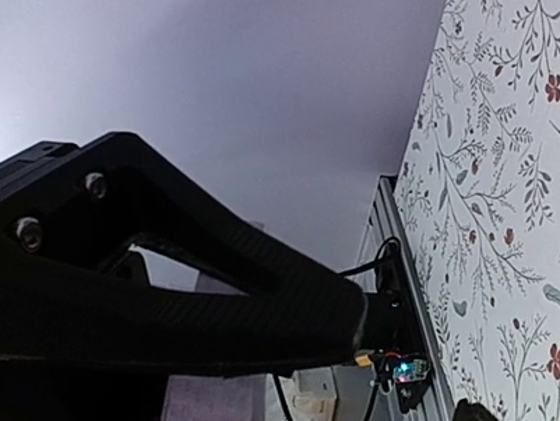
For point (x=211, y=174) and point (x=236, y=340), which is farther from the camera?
Point (x=211, y=174), by depth.
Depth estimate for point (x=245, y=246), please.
That's 0.093 metres.
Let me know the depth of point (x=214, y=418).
Around 0.067 metres.
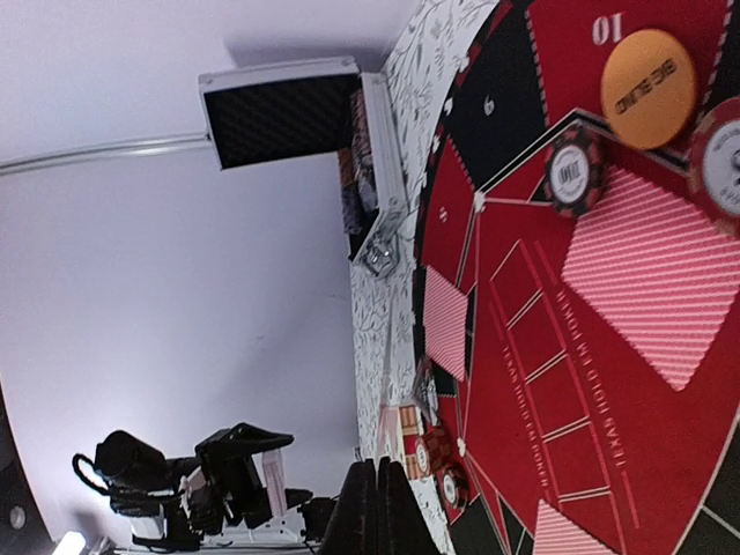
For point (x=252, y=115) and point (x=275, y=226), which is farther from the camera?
Point (x=275, y=226), by depth.
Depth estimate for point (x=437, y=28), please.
That's 0.306 metres.
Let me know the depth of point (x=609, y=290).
Around 0.152 metres.
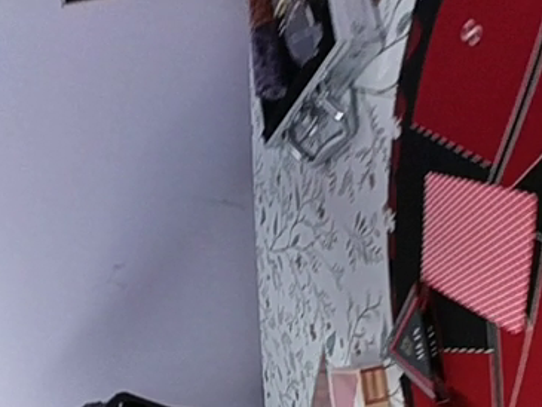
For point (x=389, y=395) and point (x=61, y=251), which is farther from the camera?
Point (x=61, y=251), by depth.
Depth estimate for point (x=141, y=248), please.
That's 0.736 metres.
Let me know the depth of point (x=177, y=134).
Around 0.735 metres.
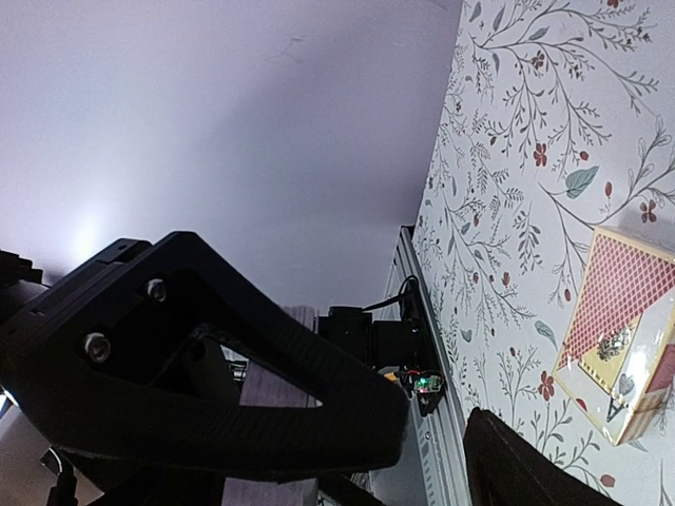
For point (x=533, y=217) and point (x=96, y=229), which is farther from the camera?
Point (x=96, y=229), by depth.
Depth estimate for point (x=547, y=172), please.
That's 0.220 metres.
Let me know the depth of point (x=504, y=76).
Around 0.272 metres.
